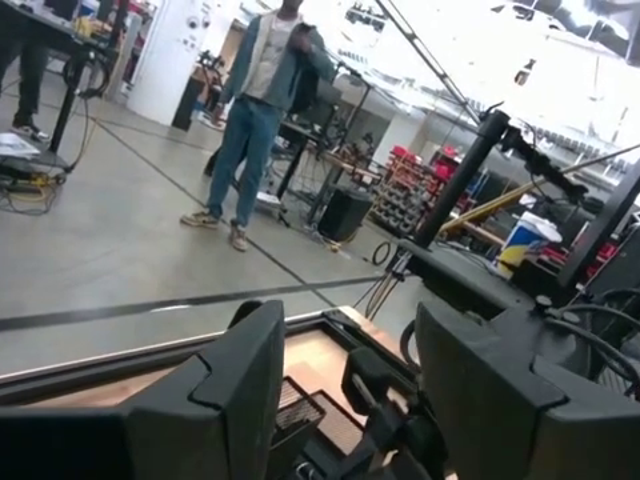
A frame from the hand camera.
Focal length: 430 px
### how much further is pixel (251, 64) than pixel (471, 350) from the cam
259.7 centimetres

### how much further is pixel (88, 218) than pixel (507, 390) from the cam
228.3 centimetres

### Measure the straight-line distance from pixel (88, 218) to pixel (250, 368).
261.0 centimetres

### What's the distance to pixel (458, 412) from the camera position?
8.2 centimetres

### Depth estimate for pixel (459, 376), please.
8.1 centimetres

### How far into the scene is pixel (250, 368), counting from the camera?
7.0 centimetres

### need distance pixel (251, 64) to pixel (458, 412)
286.3 centimetres

